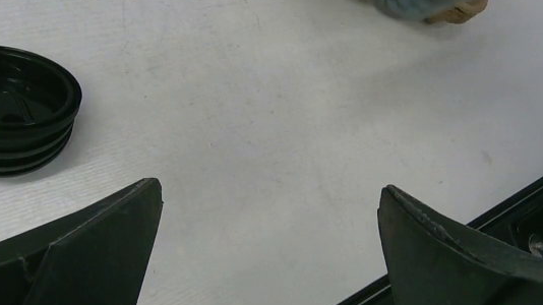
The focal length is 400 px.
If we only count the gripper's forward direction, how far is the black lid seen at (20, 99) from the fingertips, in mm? 121 mm
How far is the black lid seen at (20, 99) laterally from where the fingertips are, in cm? 18.4 cm to the left
